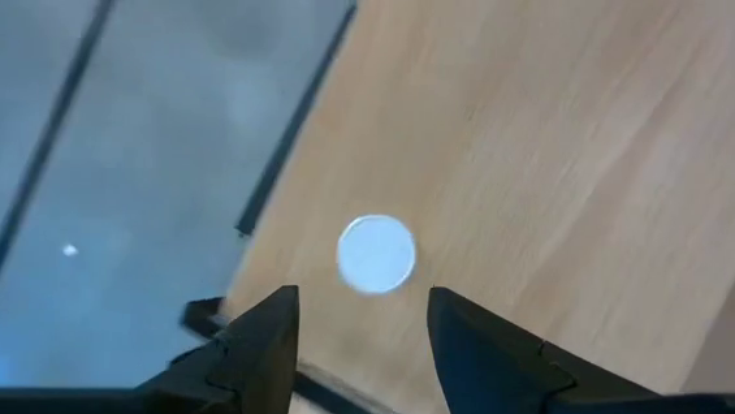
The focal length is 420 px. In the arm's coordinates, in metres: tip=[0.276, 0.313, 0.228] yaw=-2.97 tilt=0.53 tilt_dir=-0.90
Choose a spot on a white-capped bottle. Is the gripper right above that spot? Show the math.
White-capped bottle: at (377, 251)
Where the gripper would land: (408, 296)
Offset right in the picture ≈ -0.014 m
Offset up in the picture ≈ 0.021 m
Picture right, in the arm's axes = (cos(yaw), sin(yaw)) = (cos(-2.97), sin(-2.97)) = (-0.985, -0.171)
Picture up, in the arm's axes = (-sin(yaw), cos(yaw)) = (0.171, -0.985)
Move = offset right · picture right + offset up · picture up = -0.014 · (-0.985, -0.171) + 0.021 · (0.171, -0.985) = (0.017, -0.018) m
Goal = tip + move = (0.276, 0.313) + (0.017, -0.018) = (0.293, 0.295) m
Length of the move = √(0.017² + (-0.018)²) = 0.025 m
Lined up (within 0.02 m)? 0.025 ≥ 0.02, so no
